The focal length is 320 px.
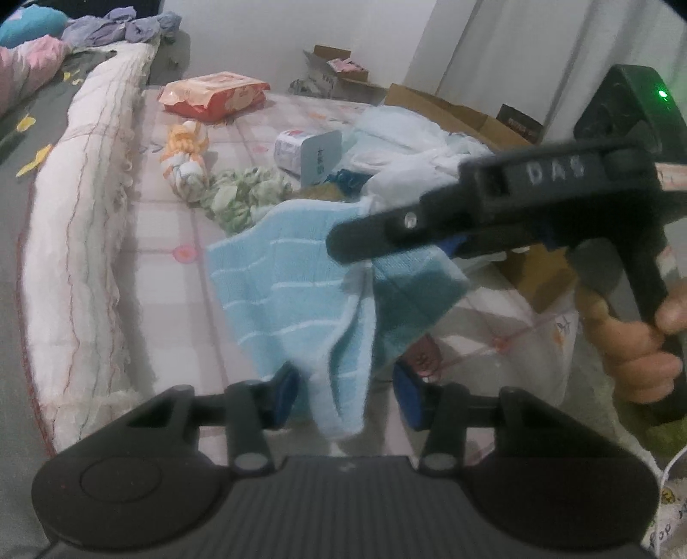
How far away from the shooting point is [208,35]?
124.1 cm

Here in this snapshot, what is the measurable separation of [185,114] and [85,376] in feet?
1.487

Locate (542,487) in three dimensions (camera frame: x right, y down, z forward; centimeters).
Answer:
(3.8, 3.8, 4.6)

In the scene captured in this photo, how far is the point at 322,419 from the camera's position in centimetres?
13.3

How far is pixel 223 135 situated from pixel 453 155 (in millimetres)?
315

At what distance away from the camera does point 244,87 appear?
17.06 inches

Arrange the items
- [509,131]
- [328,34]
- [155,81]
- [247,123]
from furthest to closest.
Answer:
1. [328,34]
2. [155,81]
3. [509,131]
4. [247,123]

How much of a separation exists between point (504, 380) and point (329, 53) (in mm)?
2154

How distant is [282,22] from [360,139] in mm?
1847

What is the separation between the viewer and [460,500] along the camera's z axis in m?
0.048

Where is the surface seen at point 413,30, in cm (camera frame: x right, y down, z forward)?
(35.3, -143.9, 128.2)

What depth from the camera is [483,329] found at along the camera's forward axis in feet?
0.893

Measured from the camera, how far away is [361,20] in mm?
1512

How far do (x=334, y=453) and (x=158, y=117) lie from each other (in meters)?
0.507

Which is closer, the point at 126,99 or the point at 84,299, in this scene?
the point at 84,299

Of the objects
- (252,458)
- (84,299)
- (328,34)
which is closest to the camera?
(252,458)

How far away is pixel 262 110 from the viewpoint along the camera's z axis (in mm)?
491

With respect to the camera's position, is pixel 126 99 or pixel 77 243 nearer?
pixel 77 243

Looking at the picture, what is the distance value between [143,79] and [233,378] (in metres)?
0.679

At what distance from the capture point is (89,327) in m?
0.121

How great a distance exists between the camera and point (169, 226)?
0.240 m

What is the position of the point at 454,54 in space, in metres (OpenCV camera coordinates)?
(0.613, -1.398, 1.409)
